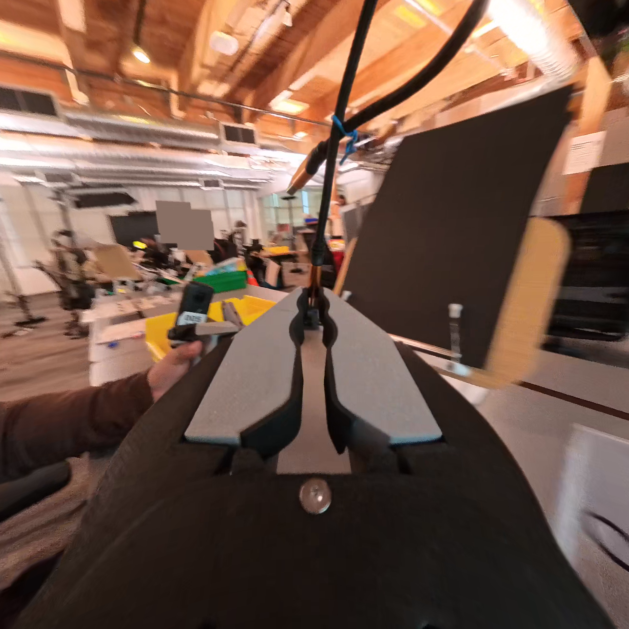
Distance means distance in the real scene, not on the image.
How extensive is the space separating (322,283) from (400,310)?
8.897 ft

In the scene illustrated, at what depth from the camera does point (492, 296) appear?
0.36 m

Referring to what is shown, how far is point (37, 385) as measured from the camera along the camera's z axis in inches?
86.37

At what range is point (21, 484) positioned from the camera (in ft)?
1.30

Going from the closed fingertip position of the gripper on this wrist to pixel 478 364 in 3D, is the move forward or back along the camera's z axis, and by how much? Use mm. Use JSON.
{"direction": "forward", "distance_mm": 193}

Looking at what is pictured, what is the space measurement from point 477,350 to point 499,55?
5522 mm

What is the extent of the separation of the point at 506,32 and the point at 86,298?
17.029ft

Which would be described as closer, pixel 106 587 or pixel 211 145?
pixel 106 587

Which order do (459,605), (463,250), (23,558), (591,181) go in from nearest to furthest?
(459,605) < (463,250) < (23,558) < (591,181)

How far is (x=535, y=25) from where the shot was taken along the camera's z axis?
2.45 meters

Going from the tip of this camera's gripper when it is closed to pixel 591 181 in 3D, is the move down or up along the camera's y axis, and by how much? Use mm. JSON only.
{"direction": "up", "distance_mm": 995}

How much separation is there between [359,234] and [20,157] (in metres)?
7.06

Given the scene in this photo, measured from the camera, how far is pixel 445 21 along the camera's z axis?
3.17 meters

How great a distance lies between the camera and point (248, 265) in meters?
4.73

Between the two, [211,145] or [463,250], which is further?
[211,145]

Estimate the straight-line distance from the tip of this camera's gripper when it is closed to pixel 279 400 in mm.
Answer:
89

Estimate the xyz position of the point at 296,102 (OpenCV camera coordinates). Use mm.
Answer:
(-329, -3907, 4869)

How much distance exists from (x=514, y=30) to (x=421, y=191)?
11.552 feet

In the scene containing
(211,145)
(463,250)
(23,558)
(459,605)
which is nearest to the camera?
(459,605)

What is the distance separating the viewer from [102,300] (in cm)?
151.0

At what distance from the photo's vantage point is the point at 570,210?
3.30 meters

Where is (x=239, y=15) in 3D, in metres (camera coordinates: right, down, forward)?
(-0.736, -2.936, 2.594)

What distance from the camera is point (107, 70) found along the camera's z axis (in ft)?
12.04

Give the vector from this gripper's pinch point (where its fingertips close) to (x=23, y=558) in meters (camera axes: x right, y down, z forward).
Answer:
(-1.055, 0.899, 0.803)

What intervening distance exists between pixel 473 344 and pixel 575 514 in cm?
18.5

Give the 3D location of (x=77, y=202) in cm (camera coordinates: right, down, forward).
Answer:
(-127.5, -60.1, 142.2)
